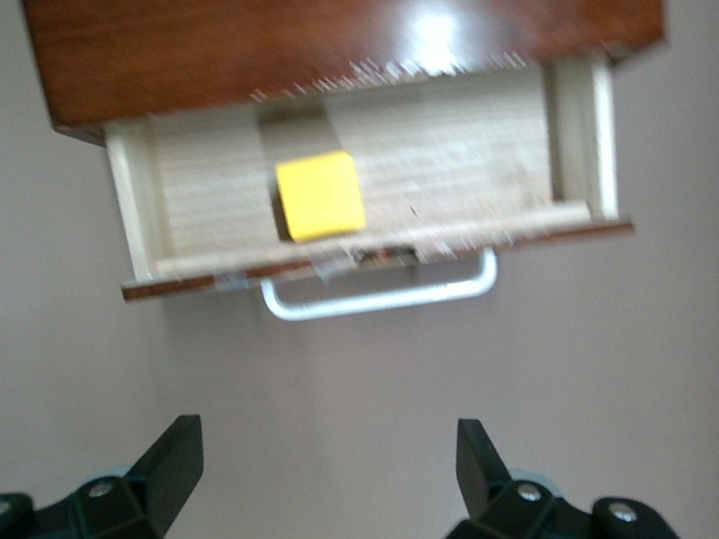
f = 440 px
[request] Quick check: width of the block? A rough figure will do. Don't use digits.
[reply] five centimetres
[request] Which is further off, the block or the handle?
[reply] the handle
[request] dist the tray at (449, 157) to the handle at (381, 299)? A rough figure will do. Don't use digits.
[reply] twelve centimetres
